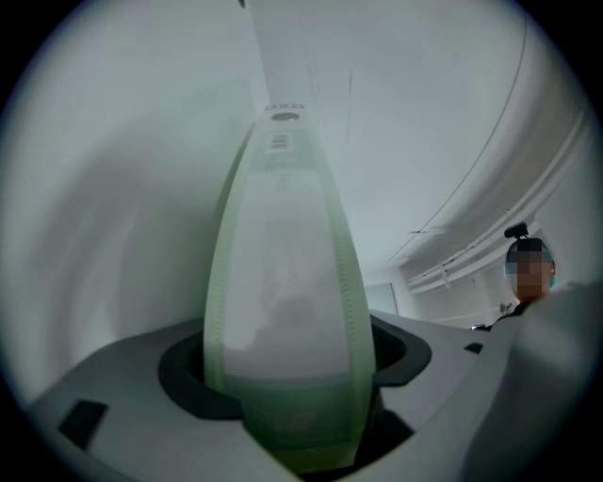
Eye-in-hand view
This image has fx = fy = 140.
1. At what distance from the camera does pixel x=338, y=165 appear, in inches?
26.4 in from the camera.
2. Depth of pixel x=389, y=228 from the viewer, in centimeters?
Close to 113.0 cm.
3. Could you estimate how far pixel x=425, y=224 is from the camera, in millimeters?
It's 1071 mm away.
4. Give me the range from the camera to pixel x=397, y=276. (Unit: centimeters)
Somewhere near 210.4 cm.
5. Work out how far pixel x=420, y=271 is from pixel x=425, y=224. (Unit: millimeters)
It's about 1596 mm.
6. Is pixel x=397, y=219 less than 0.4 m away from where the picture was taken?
No
